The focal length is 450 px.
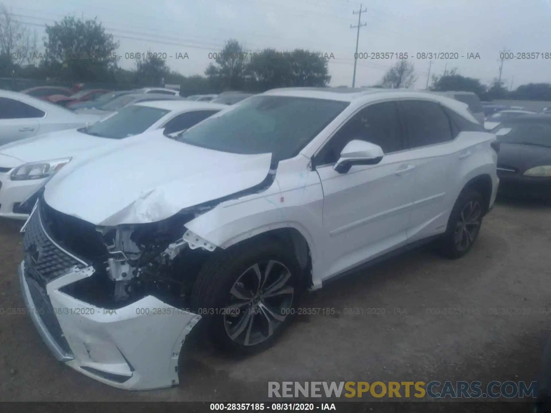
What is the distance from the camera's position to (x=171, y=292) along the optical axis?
2803 mm

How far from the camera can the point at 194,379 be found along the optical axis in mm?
2918

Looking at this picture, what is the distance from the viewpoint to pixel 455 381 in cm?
307

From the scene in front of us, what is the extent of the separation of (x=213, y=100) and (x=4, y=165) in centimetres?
876

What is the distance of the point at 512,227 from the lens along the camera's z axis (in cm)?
646

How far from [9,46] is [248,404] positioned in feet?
91.8

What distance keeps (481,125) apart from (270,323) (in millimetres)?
3676

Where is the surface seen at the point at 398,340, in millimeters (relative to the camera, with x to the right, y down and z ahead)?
(948, 1032, 3506)

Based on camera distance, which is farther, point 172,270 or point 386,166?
point 386,166

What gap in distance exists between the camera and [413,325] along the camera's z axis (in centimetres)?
374

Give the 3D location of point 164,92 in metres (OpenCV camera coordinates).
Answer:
(-5.05, -5.15, 20.59)

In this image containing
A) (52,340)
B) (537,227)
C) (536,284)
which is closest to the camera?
(52,340)

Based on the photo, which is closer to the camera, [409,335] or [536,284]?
[409,335]

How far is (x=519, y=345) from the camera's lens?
11.6 feet

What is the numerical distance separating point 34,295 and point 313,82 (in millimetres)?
22526

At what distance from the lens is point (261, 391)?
2881 mm

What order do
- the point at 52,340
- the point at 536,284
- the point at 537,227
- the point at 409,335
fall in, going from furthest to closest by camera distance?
the point at 537,227 > the point at 536,284 > the point at 409,335 > the point at 52,340

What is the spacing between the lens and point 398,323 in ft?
12.3

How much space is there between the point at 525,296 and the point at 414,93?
2237mm

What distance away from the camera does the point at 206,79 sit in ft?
105

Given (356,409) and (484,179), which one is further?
(484,179)

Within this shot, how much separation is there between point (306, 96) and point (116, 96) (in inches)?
578

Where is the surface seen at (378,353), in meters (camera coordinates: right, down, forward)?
(0.76, 1.08, 3.32)
